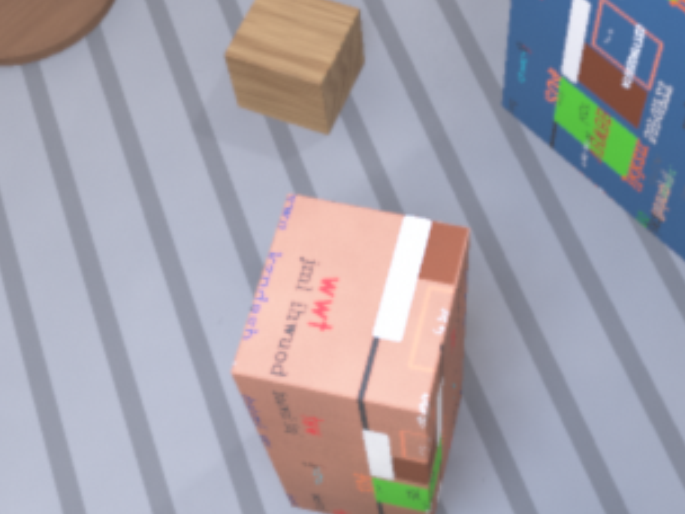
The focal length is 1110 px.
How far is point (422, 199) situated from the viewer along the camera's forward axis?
64.0 centimetres

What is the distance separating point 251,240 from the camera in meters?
0.636

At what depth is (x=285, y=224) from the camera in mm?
426

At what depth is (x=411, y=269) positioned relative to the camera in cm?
41.3

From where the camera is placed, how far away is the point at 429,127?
66.3 centimetres

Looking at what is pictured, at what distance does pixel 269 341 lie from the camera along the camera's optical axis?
40.4cm

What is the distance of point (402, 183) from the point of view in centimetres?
64.6

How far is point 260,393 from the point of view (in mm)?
413

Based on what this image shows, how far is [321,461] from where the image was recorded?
1.552 ft

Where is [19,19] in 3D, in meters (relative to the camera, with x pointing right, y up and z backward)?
(-0.198, 0.146, -0.706)
